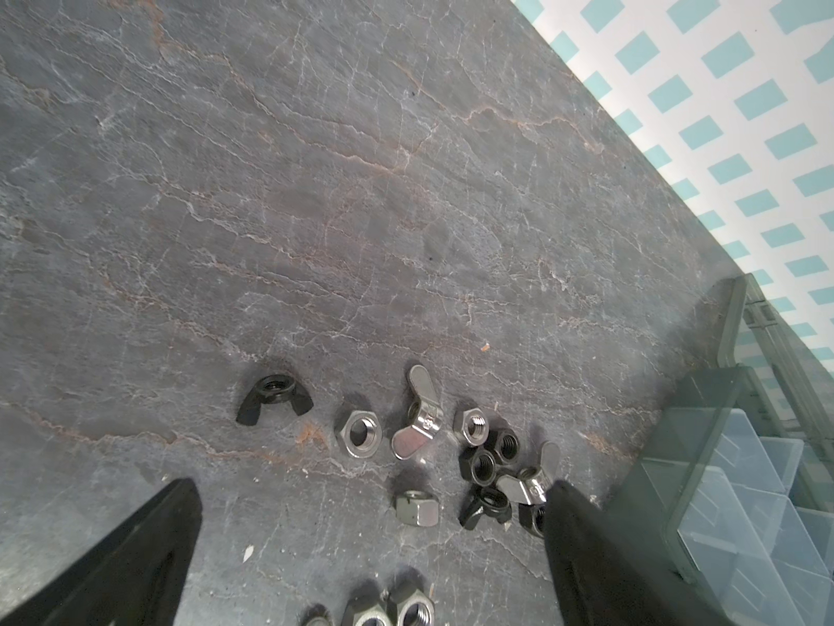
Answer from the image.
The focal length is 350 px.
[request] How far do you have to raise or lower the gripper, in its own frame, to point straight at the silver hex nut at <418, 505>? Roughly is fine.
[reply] 0.09m down.
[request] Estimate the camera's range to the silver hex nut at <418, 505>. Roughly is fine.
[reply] 0.19m.
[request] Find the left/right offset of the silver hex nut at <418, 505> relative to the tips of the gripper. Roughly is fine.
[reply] 0.03m right.
